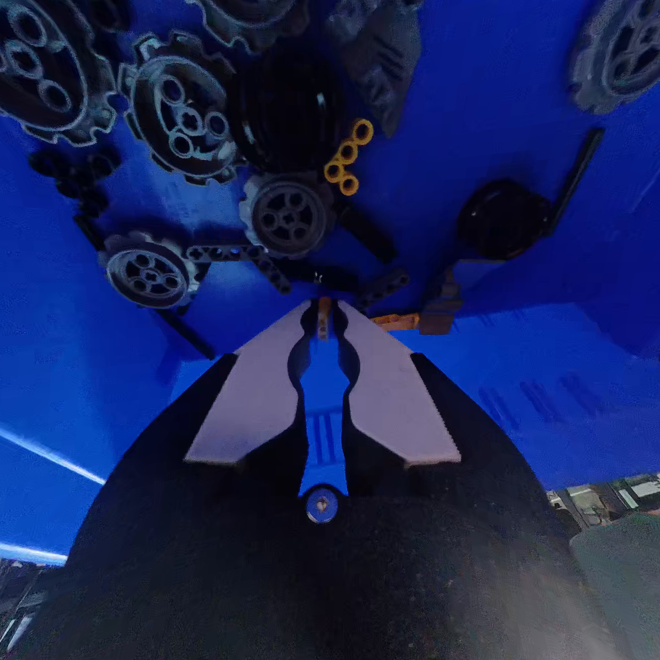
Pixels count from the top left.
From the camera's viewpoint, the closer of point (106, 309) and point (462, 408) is point (462, 408).
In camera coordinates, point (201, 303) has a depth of 15.1 cm.
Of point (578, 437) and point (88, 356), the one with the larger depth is point (578, 437).
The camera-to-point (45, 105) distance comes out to 8.4 cm.
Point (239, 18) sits 7.4 cm from the camera.
